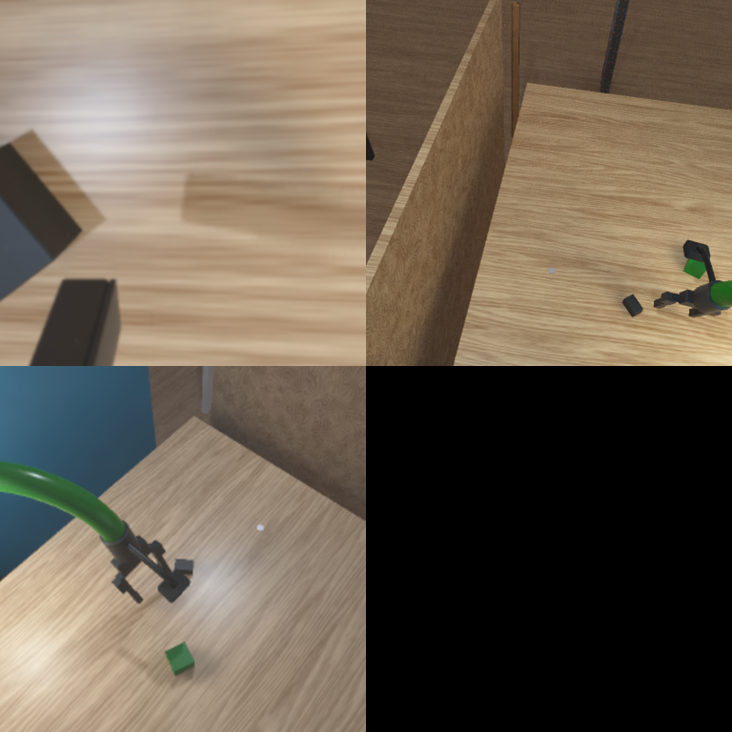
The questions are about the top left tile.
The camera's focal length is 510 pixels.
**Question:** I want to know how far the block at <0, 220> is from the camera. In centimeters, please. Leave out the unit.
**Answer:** 18.3

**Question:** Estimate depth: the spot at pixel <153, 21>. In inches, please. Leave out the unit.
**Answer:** 6.9

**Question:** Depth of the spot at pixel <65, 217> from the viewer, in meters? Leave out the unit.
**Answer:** 0.202

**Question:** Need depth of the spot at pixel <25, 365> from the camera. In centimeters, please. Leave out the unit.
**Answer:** 23.4

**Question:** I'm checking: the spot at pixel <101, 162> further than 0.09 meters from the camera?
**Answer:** Yes

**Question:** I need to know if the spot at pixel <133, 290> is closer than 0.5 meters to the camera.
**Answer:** Yes

